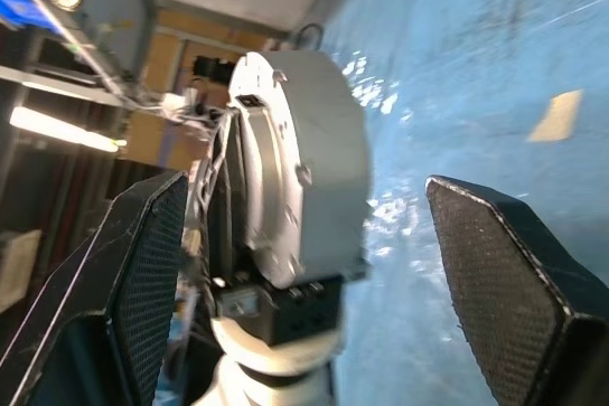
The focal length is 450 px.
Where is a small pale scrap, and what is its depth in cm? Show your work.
Location: (555, 126)
Opposite edges: (546, 141), (578, 89)
Size in the image = √((578 − 546)² + (141 − 89)²) = 61 px
Real size ≈ 2.8 cm
Distance = focal length × real size / size in the image = 450 × 2.8 / 61 = 20.7 cm
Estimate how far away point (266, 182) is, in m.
0.145
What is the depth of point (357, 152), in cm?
13.1
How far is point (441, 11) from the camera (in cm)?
38.5
